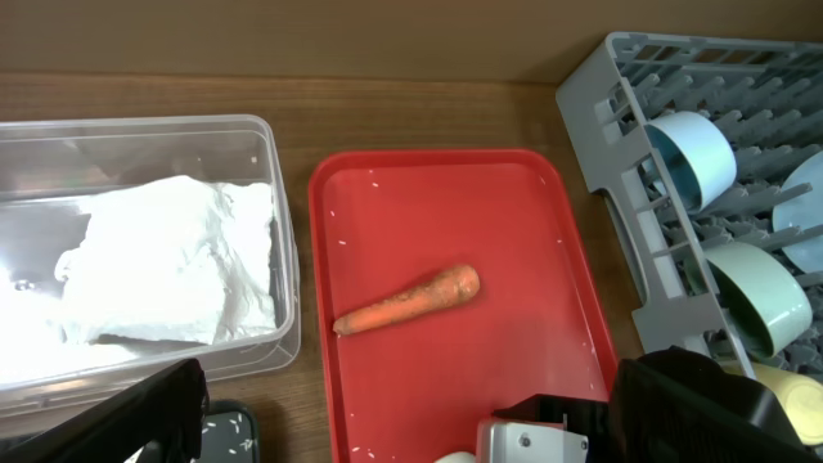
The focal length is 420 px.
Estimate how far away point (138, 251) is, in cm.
33.3
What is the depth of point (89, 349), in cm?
33.4
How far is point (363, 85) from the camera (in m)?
0.508
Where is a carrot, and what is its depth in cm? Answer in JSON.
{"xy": [453, 288], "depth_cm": 39.7}
